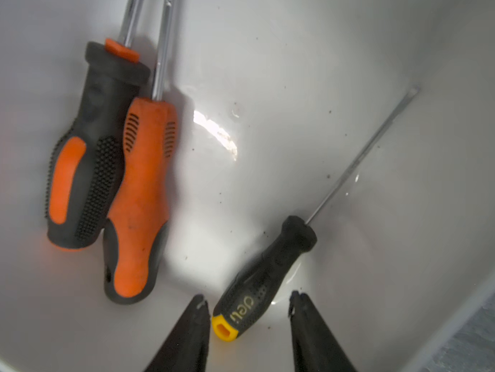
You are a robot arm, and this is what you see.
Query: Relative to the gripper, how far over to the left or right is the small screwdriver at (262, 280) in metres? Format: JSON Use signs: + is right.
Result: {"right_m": 0.007}
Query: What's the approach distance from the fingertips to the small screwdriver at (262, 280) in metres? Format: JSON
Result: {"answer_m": 0.030}
